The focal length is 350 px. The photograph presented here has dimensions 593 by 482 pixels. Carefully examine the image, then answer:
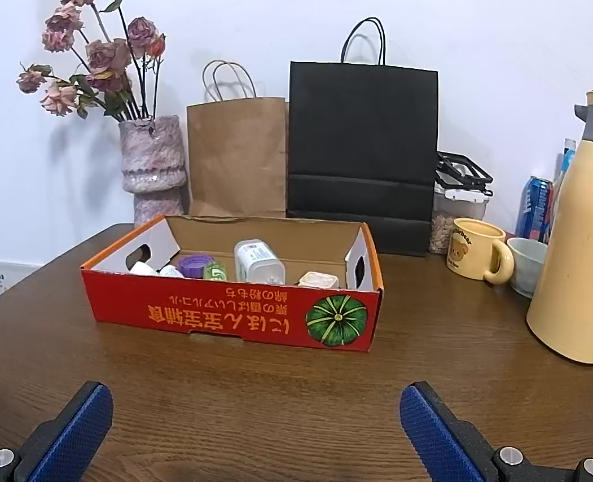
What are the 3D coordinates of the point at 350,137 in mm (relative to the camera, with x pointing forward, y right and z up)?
(555, 92, 172)

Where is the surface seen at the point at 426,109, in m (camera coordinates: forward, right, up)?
(0.517, 0.218, 0.220)

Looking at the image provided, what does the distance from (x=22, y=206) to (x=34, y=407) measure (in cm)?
88.0

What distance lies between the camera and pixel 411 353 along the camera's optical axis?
0.33m

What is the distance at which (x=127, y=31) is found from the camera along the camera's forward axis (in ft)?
1.47

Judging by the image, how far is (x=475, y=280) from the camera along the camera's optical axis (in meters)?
0.51

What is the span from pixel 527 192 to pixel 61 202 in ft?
3.74

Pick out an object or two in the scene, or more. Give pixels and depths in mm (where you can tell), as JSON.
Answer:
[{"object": "white bottle", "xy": [258, 259], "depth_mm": 380}, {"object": "mug", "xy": [477, 248], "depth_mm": 493}, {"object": "bench", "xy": [432, 377]}, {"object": "red cardboard box", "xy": [229, 310], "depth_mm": 330}]

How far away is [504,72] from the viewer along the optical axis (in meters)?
0.56

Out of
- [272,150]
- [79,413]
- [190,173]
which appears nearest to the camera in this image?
[79,413]

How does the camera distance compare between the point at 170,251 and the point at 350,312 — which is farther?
the point at 170,251

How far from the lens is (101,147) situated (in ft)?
2.38

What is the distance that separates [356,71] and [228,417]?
0.53m

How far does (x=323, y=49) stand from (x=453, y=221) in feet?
1.31

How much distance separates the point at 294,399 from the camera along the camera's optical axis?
26.9 centimetres

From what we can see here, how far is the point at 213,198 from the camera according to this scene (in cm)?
67.0

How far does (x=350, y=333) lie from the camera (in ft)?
1.07

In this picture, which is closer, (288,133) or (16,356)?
(16,356)
